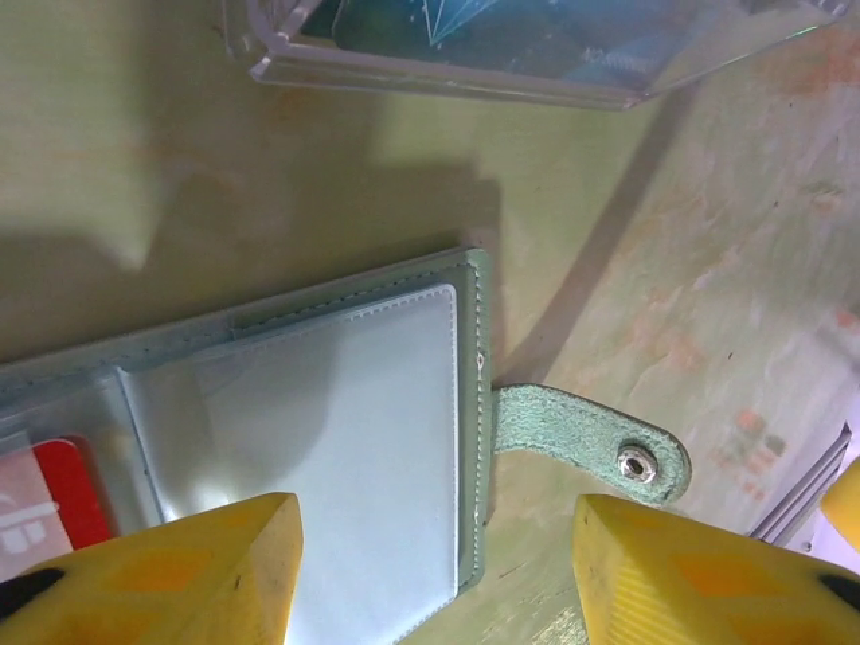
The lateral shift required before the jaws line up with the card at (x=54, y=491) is 5.2cm to the left.
